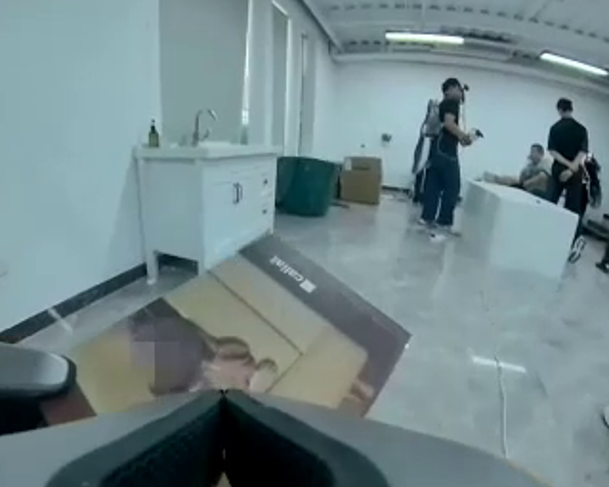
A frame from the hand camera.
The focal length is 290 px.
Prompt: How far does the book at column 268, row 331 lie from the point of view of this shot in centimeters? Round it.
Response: 20 centimetres

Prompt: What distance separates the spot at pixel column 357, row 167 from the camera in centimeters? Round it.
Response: 438 centimetres

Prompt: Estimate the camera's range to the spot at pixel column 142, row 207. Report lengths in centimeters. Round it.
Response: 150 centimetres

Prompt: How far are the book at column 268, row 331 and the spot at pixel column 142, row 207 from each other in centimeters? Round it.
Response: 161 centimetres

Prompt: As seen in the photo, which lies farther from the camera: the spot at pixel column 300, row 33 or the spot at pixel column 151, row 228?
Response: the spot at pixel column 300, row 33

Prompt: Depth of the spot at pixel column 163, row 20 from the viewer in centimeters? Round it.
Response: 146 centimetres

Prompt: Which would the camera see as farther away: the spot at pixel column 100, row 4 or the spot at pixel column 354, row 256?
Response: the spot at pixel column 354, row 256

